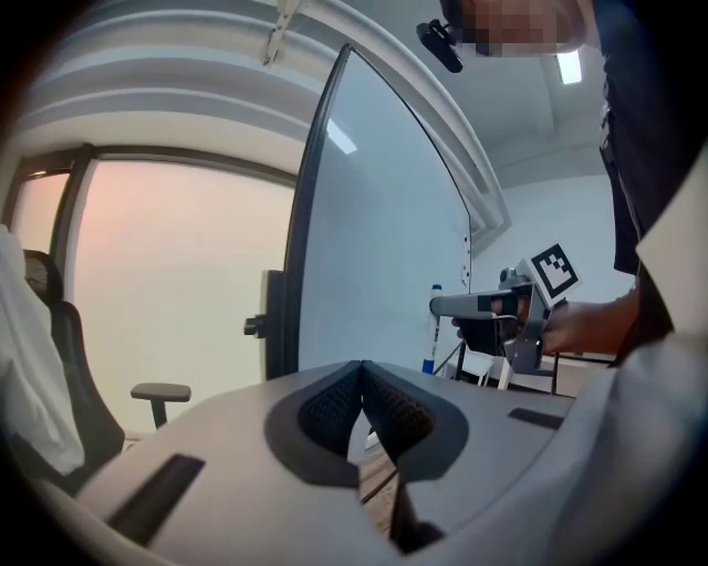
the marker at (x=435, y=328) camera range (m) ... 0.218
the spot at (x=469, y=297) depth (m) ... 0.184
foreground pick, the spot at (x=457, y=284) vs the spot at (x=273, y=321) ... spot at (x=273, y=321)
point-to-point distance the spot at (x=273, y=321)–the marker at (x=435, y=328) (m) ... 0.205
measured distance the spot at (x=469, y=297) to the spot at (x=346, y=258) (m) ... 0.168
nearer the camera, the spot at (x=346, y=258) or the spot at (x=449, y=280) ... spot at (x=346, y=258)
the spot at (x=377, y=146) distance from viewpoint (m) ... 0.268
